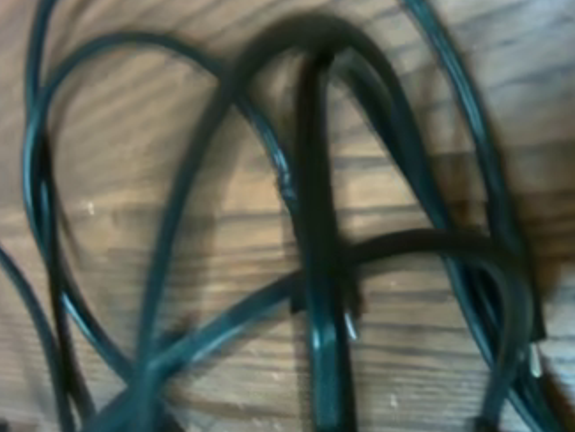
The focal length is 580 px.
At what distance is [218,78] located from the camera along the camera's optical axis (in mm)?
154

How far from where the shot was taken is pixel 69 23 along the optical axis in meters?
0.182

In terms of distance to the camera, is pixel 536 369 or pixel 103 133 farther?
pixel 103 133

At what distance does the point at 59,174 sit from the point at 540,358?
0.163 m

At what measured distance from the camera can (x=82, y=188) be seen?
0.197 meters

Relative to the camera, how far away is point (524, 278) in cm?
11.8

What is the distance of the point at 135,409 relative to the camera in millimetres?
210

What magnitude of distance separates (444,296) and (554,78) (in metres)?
0.053

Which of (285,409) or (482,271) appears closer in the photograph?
(482,271)

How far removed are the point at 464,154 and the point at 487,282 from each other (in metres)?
0.028

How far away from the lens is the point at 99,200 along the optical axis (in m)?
0.194

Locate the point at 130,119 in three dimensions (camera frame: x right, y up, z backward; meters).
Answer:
(-0.047, 0.029, -0.177)

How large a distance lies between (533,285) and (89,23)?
0.145 metres

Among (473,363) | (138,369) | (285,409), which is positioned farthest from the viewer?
(138,369)

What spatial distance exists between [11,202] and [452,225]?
0.560 ft

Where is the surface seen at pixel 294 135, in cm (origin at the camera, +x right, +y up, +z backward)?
(0.2, 2.0, -14.3)

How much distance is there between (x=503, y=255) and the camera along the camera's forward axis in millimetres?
119

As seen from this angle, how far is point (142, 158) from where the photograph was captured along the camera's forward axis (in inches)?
7.00

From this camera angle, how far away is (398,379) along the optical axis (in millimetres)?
144

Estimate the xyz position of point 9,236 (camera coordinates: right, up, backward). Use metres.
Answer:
(-0.107, -0.008, -0.230)

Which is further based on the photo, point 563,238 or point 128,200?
point 128,200

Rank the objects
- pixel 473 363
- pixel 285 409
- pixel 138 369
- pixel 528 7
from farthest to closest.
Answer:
pixel 138 369, pixel 285 409, pixel 473 363, pixel 528 7
